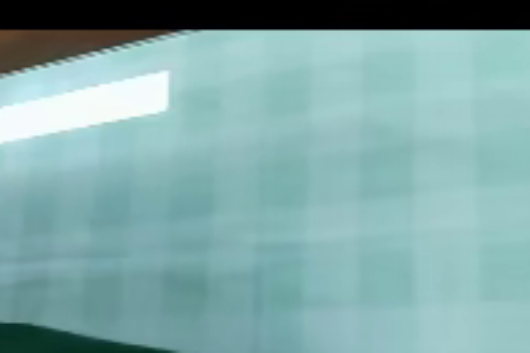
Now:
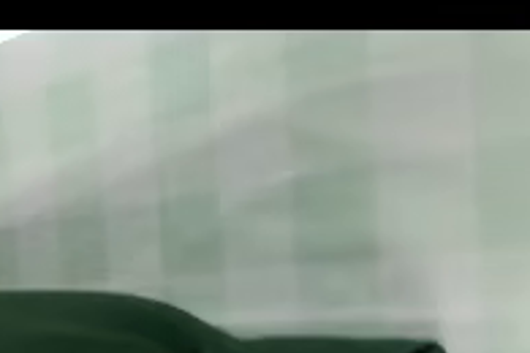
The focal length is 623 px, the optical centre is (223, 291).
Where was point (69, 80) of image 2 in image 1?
[214, 83]
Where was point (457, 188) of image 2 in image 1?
[469, 147]
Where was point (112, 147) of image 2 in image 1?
[240, 123]
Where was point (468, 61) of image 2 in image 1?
[478, 85]
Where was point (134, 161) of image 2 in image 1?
[256, 132]
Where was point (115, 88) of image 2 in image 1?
[250, 89]
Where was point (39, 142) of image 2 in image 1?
[180, 119]
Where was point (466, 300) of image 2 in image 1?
[471, 205]
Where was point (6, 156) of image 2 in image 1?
[148, 127]
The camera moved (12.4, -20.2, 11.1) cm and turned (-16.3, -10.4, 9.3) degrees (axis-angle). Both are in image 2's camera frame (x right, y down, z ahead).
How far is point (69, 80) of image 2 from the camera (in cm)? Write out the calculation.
Same point in image 1: (214, 83)
Lens distortion: small
Corrected for the turn = (214, 83) rotated by (16.3, 10.4, -9.3) degrees = (280, -149)
Shift in y = -149 − 80 = -229 px
Pixels from centre = -149 − 291 = -440 px
Depth = (focal length × move down − pixels from centre × move ahead) ÷ shift = (623 × (-20.2) − (-440) × 11.1) ÷ (-229) = (-12584.6 − (-4884)) ÷ (-229) = -7700.6 ÷ (-229) = 33.6 cm
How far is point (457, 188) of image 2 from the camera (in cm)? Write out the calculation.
Same point in image 1: (469, 147)
Lens distortion: small
Corrected for the turn = (469, 147) rotated by (16.3, 10.4, -9.3) degrees = (607, -146)
Shift in y = -146 − 188 = -334 px
Pixels from centre = -146 − 291 = -437 px
Depth = (focal length × move down − pixels from centre × move ahead) ÷ shift = (623 × (-20.2) − (-437) × 11.1) ÷ (-334) = (-12584.6 − (-4850.7)) ÷ (-334) = -7733.9 ÷ (-334) = 23.2 cm
